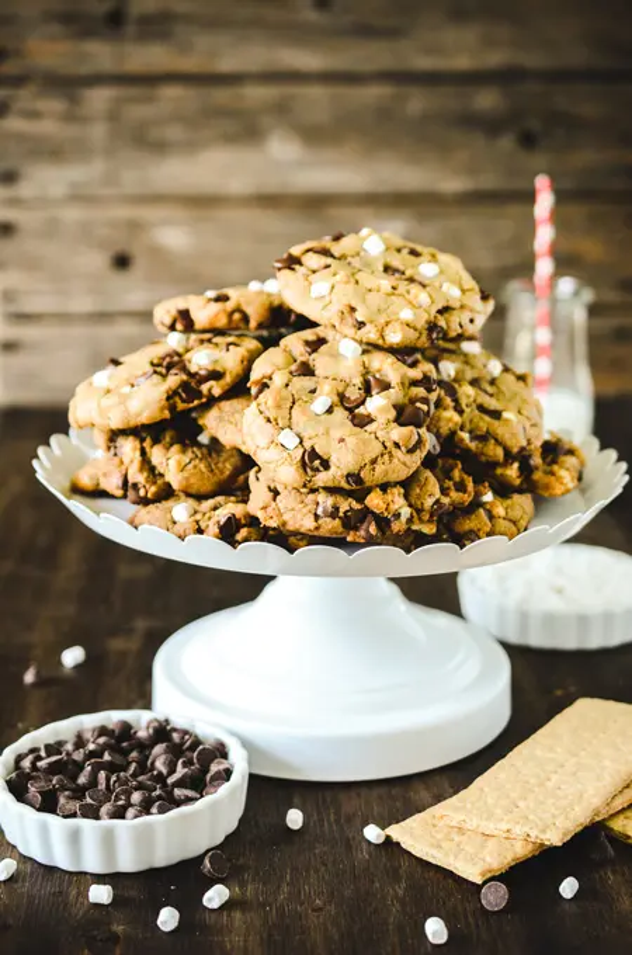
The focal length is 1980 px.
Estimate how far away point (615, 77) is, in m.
1.768
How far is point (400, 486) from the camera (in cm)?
78.6
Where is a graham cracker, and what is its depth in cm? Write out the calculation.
Pixel: (459, 846)
Edge pixels: (386, 830), (535, 854)
Span in pixels = sqrt((535 - 386)**2 + (854 - 830)**2) = 151 px
Actual span ~ 5.6 cm
Distance = focal length * actual span / span in pixels = 1980 * 5.6 / 151 = 73.4 cm
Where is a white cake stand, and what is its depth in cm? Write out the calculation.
Pixel: (337, 639)
Edge pixels: (42, 483), (506, 656)
Span in pixels = sqrt((506 - 42)**2 + (656 - 483)**2) = 495 px
Actual span ~ 20.8 cm
Distance = focal length * actual span / span in pixels = 1980 * 20.8 / 495 = 83.2 cm
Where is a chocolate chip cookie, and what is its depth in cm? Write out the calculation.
Pixel: (364, 504)
Edge pixels: (252, 510), (471, 499)
Span in pixels = sqrt((471 - 252)**2 + (510 - 499)**2) = 219 px
Actual span ~ 8.6 cm
Distance = focal length * actual span / span in pixels = 1980 * 8.6 / 219 = 77.8 cm
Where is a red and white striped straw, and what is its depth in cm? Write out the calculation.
Pixel: (542, 280)
Edge pixels: (542, 392), (545, 176)
Span in pixels = sqrt((545 - 542)**2 + (392 - 176)**2) = 216 px
Actual span ~ 13.5 cm
Distance = focal length * actual span / span in pixels = 1980 * 13.5 / 216 = 123.8 cm
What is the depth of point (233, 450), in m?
0.830
